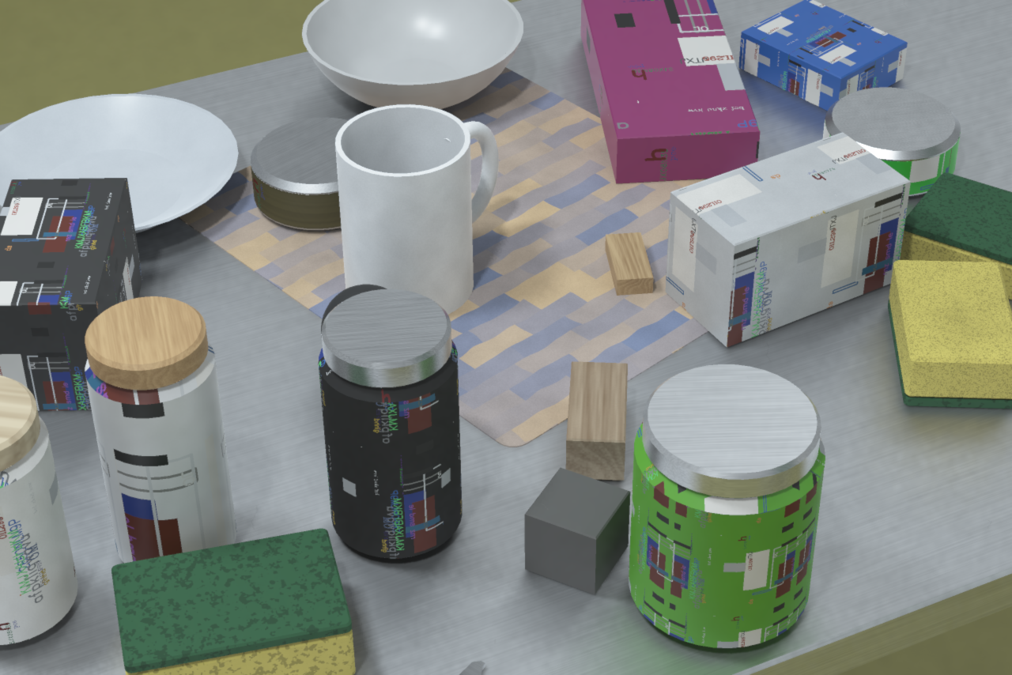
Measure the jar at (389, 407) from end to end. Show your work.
True size ~ 13.5 cm
Edge pixels: (385, 289), (395, 558)
Size in pixels = sqrt((395 - 385)**2 + (558 - 289)**2) = 269 px
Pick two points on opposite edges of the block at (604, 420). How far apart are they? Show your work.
True size ~ 3.0 cm
Edge pixels: (567, 419), (625, 421)
Size in pixels = sqrt((625 - 567)**2 + (421 - 419)**2) = 58 px
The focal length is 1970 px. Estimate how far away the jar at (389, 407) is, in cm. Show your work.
Distance = focal length * true size / size in pixels = 1970 * 13.5 / 269 = 98.9 cm
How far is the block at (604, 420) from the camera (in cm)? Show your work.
Distance = focal length * true size / size in pixels = 1970 * 3.0 / 58 = 101.9 cm
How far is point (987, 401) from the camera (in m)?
1.072
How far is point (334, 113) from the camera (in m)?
1.325
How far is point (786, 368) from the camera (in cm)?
110.5
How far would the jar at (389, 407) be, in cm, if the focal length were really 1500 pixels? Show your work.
Distance = focal length * true size / size in pixels = 1500 * 13.5 / 269 = 75.3 cm
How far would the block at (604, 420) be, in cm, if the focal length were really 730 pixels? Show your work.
Distance = focal length * true size / size in pixels = 730 * 3.0 / 58 = 37.8 cm
